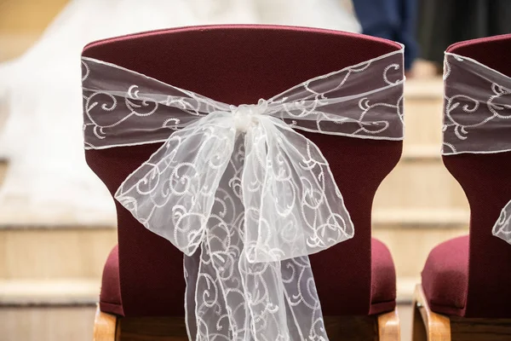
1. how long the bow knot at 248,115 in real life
0.06m
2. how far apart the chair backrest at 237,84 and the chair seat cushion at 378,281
0.40m
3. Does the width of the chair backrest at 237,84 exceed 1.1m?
no
